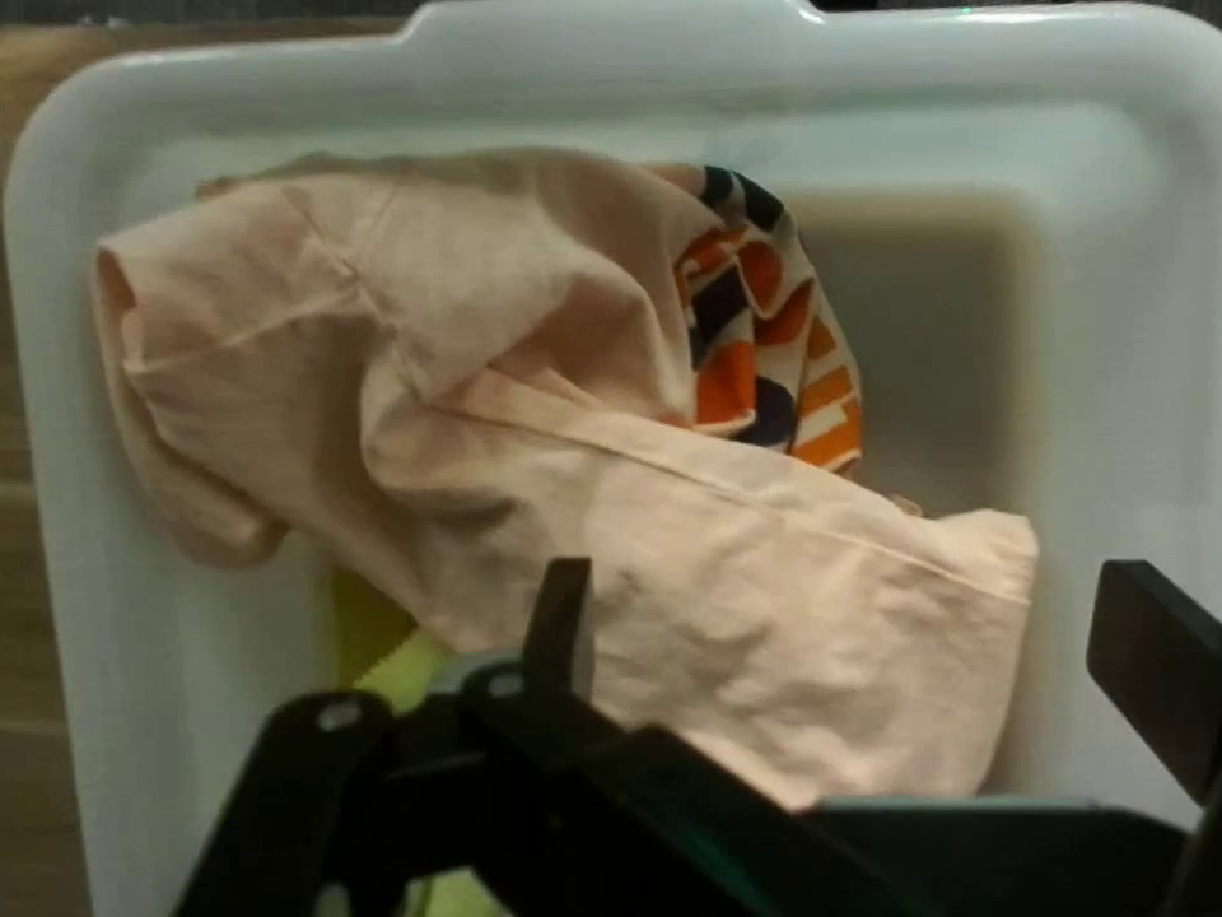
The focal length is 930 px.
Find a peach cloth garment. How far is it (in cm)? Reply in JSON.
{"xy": [397, 326], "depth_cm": 20.5}
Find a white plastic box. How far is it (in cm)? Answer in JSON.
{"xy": [1026, 161], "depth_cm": 24.9}
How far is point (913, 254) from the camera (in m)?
0.27
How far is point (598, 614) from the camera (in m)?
0.23
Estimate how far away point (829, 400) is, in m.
0.26
